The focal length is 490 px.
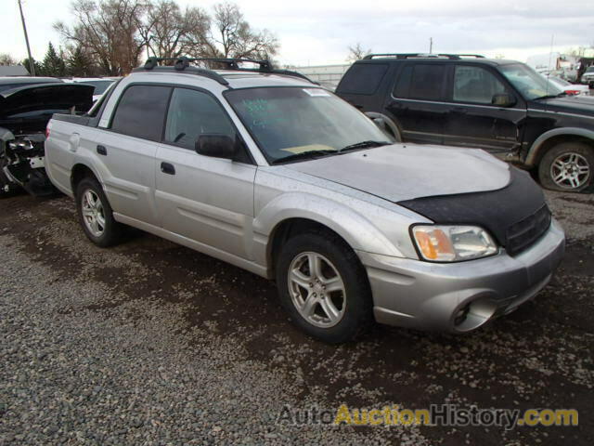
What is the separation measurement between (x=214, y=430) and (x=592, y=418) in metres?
1.83

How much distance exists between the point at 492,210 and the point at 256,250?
1534mm

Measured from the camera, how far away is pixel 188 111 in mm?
3949

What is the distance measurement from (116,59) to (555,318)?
62.4 meters

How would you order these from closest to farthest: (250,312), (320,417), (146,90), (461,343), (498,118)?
(320,417) → (461,343) → (250,312) → (146,90) → (498,118)

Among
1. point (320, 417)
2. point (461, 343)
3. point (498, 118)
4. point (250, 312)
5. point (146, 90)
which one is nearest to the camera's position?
point (320, 417)

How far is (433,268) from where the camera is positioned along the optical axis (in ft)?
8.38

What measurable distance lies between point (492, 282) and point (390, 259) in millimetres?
540

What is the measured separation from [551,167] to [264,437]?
571 cm

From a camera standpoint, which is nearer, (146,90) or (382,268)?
(382,268)

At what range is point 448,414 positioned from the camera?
2.45 metres

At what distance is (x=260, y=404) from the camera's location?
260 cm

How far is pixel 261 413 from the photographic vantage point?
2.54 m

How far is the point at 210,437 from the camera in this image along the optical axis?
2.37m

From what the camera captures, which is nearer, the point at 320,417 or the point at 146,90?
the point at 320,417

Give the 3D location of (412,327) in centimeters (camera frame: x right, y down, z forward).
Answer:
(65, 58, 273)

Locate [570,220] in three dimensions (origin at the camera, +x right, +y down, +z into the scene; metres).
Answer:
(2.91, -0.02, 5.20)

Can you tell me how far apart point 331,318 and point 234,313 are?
2.93 ft

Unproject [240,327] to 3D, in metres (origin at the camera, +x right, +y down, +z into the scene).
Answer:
(-0.39, 0.73, 3.41)

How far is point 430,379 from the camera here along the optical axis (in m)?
2.73

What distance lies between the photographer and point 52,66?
195ft

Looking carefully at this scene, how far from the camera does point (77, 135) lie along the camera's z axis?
4891mm

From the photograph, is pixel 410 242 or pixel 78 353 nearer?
pixel 410 242
